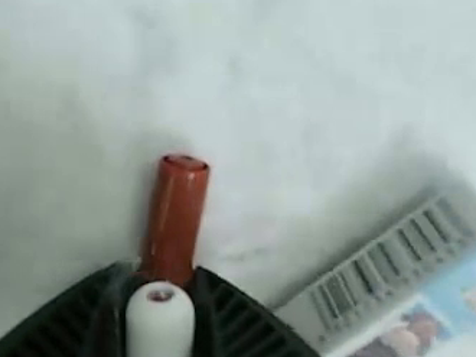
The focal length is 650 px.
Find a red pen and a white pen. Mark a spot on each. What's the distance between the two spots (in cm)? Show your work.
Red pen: pixel (175, 207), depth ≈ 12.5 cm
White pen: pixel (159, 346), depth ≈ 12.0 cm
Offset in the image plane ≈ 2.6 cm
Depth offset = 12.5 - 12.0 = 0.5 cm
Total distance = √(offset in the image plane² + depth offset²) = √(2.6² + 0.5²) = 2.6 cm
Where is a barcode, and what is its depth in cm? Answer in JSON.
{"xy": [384, 265], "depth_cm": 12.8}
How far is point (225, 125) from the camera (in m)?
0.13
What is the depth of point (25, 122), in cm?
13.0
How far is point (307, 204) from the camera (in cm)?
13.1
